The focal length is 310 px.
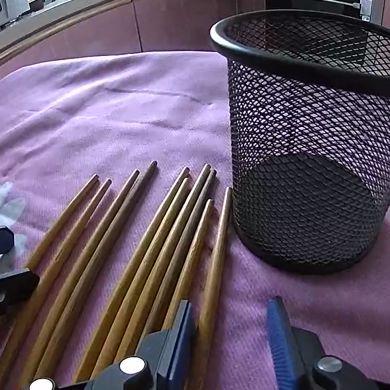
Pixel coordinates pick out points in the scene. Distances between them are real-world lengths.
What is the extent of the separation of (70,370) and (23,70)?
46.9 cm

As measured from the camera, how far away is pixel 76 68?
13.71 inches

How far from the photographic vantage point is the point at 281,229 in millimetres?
118

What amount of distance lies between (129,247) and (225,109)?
136 mm

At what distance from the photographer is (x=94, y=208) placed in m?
0.174

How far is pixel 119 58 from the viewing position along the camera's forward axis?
1.089ft

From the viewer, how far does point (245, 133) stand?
0.105m

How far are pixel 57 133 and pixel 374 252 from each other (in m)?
0.256

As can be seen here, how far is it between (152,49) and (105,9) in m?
0.309

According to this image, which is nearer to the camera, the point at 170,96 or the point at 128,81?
the point at 170,96

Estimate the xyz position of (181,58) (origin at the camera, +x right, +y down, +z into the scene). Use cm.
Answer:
(-1.7, -14.4, 29.8)

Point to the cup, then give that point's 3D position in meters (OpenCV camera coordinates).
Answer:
(325,139), at (0.038, -0.017, 0.082)

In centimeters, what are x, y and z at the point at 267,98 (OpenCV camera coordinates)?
(2.1, -2.9, 8.5)

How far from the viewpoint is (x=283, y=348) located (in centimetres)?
8.1

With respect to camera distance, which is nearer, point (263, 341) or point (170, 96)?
point (263, 341)

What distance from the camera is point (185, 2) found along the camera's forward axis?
3.818 ft

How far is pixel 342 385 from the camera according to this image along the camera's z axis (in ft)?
0.192

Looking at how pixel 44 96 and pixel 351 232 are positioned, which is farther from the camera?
pixel 44 96
